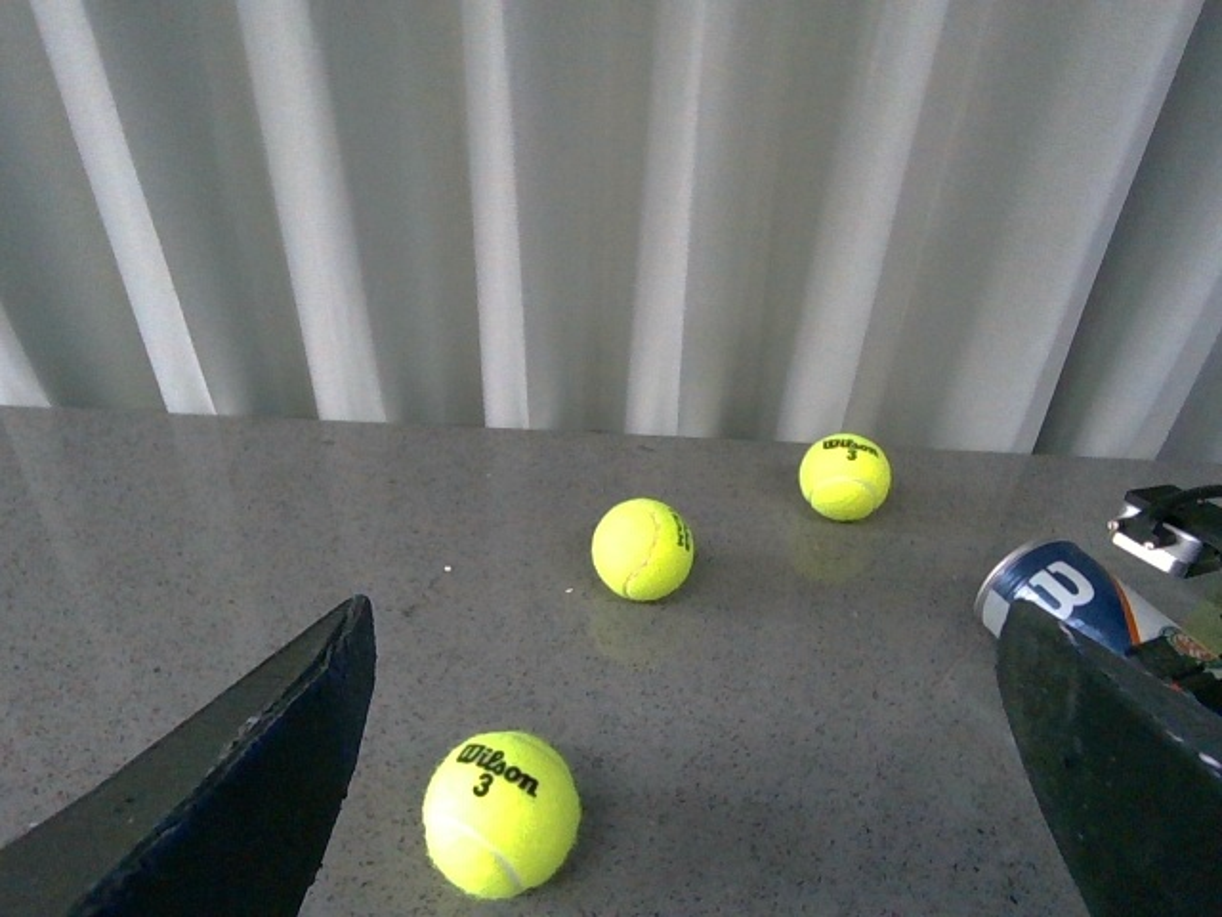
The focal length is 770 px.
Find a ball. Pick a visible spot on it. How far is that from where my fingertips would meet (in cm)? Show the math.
Where the fingertips would meet: pixel (677, 630), depth ≈ 10.2 cm
Ball: pixel (499, 812), depth ≈ 31.1 cm
Forward = object depth - fingertip depth = 31.1 - 10.2 = 20.9 cm
Right of the fingertips ≈ -5.4 cm
Down from the fingertips ≈ 11.9 cm
Distance = sqrt(forward^2 + right^2 + down^2) = sqrt(20.9^2 + (-5.4)^2 + 11.9^2) = 24.6 cm
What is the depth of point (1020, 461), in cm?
71.7
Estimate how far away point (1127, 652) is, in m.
0.371
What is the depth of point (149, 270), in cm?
62.8
